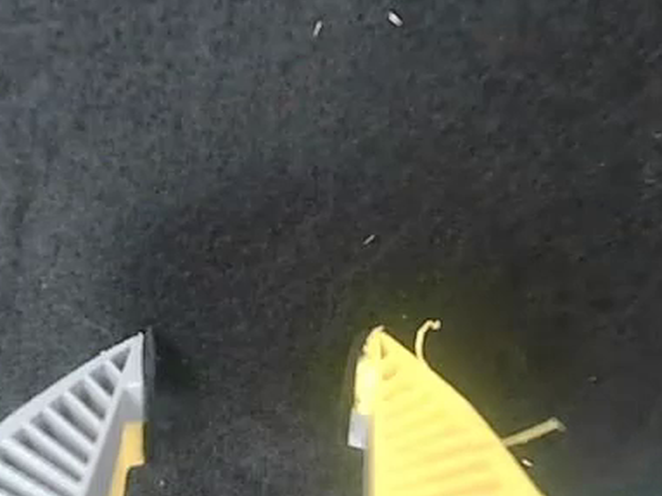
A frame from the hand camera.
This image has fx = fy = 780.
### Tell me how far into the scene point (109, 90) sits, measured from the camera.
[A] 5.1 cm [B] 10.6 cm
B

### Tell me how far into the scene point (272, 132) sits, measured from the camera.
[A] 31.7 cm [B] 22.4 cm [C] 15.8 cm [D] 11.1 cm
D

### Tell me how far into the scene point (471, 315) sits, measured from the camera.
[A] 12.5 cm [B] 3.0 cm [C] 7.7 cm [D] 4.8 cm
A

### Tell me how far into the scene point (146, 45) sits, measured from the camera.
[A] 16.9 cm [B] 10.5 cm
B

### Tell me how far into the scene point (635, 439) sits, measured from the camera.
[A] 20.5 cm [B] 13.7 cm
B

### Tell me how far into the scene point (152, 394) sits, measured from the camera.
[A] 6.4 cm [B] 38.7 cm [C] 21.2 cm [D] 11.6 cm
D

